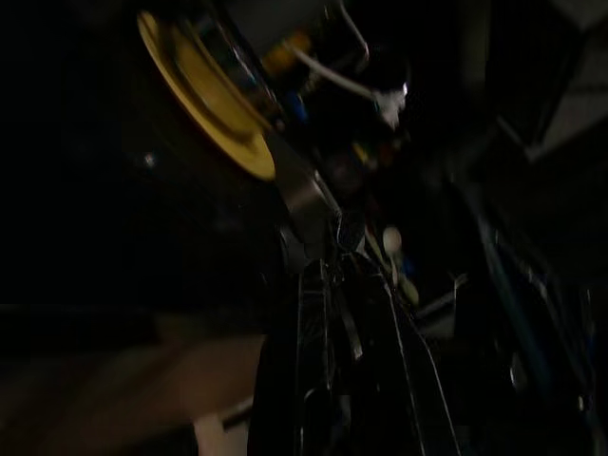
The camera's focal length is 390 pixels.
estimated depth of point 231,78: 38.8 cm
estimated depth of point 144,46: 37.7 cm
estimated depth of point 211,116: 41.4 cm
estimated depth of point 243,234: 34.7 cm
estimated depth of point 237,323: 25.8 cm
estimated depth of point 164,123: 32.7 cm
